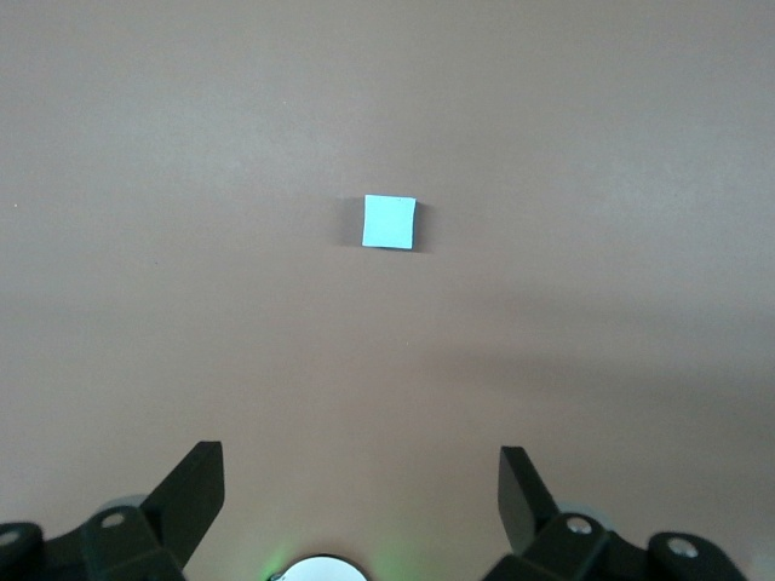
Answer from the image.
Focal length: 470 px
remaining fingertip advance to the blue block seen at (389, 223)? 0.398 meters
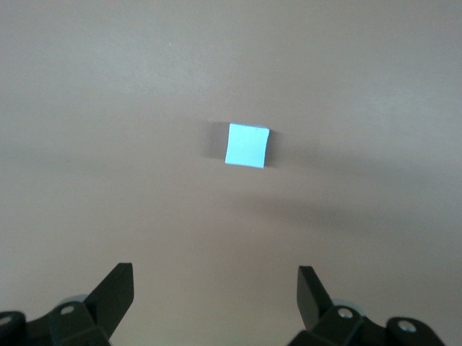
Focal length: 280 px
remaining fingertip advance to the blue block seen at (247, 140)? 0.260 meters
